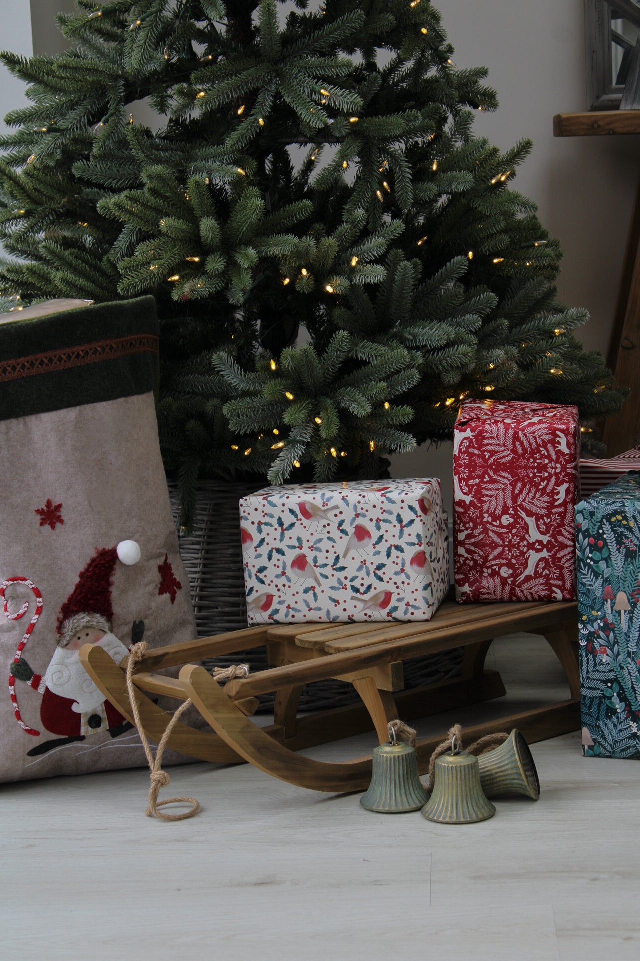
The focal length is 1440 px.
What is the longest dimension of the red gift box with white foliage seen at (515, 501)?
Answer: It's about 0.26 metres long.
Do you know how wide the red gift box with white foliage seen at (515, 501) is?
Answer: 0.16 metres
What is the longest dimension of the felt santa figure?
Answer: Probably 0.26 metres.
